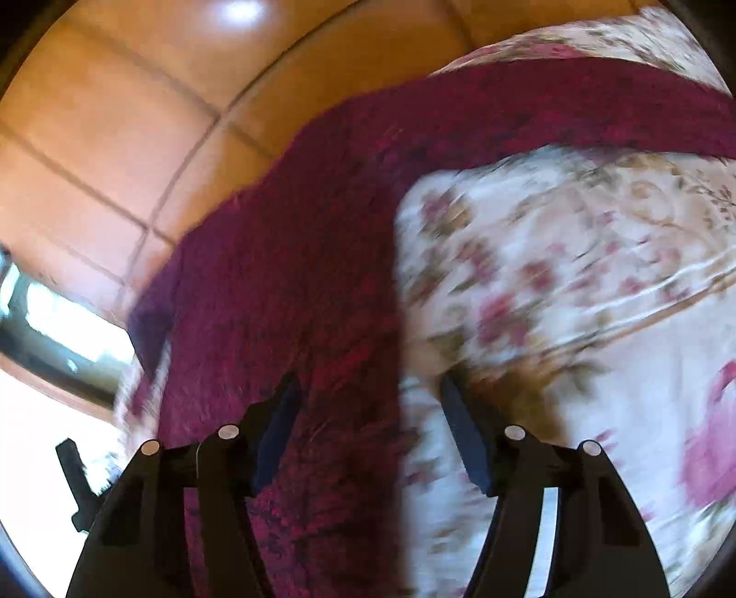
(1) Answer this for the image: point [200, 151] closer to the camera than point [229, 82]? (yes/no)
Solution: no
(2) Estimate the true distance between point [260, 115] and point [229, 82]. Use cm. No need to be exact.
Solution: ~8 cm
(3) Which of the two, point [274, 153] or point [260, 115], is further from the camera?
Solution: point [274, 153]
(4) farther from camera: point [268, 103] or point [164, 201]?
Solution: point [164, 201]
